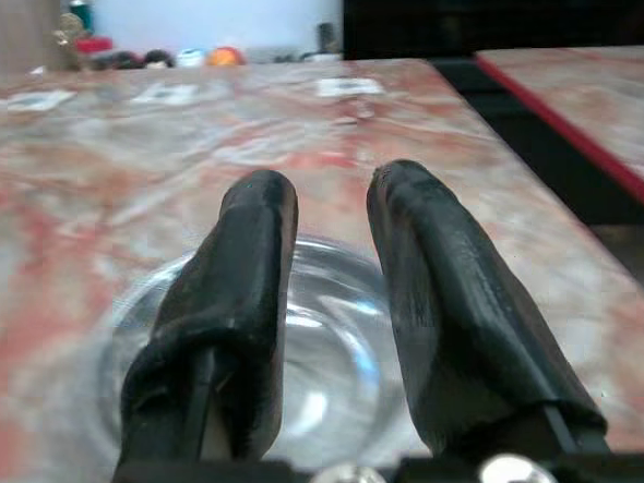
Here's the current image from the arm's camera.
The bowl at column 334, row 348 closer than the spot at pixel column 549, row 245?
yes
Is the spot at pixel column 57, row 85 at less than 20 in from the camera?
no
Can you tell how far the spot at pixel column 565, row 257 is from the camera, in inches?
11.7 in
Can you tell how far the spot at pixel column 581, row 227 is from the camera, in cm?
32.8 cm
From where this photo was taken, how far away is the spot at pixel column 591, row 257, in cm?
29.8 cm
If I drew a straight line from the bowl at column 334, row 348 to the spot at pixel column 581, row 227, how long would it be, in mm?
224 mm
